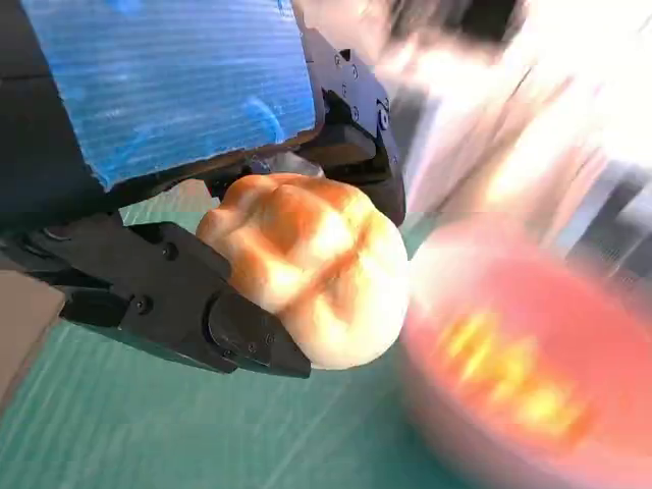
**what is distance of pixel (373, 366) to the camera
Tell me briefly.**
Its depth is about 29.4 centimeters.

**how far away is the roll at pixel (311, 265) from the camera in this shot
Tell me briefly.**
I'd estimate 10.5 centimeters.

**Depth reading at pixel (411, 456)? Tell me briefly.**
The depth is 24.5 centimeters.

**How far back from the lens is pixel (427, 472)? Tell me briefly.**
It's about 24.0 centimeters away.

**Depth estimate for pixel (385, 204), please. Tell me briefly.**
Around 14.8 centimeters.

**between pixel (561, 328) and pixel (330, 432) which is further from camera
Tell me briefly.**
Pixel (561, 328) is farther.

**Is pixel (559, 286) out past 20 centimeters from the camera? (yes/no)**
yes

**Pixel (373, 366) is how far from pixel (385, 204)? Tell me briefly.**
Roughly 17.9 centimeters in a straight line.

